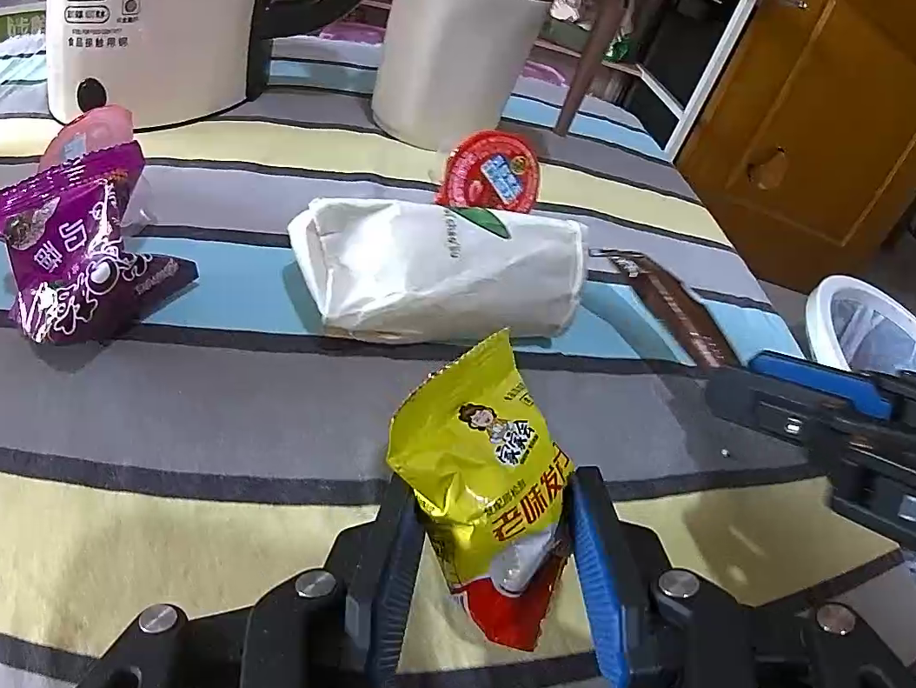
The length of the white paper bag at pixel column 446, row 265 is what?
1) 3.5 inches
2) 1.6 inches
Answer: 1
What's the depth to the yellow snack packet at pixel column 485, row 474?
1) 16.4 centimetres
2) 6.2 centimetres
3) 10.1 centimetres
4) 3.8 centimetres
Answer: 3
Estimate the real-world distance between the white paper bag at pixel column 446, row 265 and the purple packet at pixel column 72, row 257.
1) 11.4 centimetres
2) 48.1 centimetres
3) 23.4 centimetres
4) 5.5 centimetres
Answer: 1
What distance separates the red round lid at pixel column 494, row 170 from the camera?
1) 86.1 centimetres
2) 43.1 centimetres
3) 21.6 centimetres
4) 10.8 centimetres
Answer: 3
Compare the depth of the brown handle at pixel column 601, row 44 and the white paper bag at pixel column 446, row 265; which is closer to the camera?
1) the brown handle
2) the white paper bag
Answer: 2
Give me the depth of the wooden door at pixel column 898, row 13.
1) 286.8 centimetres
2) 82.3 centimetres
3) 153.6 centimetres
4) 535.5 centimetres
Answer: 2
